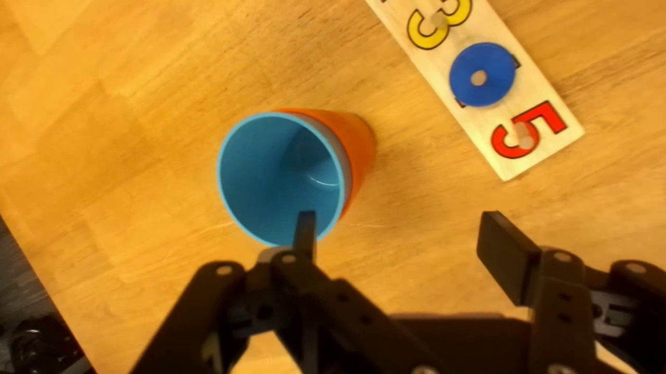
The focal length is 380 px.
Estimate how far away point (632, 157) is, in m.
0.233
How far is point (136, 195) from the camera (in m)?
0.397
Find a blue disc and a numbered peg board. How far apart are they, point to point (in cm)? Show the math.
Blue disc: pixel (486, 57), depth ≈ 22.5 cm
Numbered peg board: pixel (533, 105), depth ≈ 23.3 cm
Offset in the image plane ≈ 4.1 cm
Depth offset = 23.3 - 22.5 = 0.8 cm
Total distance = √(offset in the image plane² + depth offset²) = √(4.1² + 0.8²) = 4.2 cm
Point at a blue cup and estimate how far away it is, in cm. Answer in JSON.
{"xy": [283, 161], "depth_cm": 27.0}
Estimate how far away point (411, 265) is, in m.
0.307
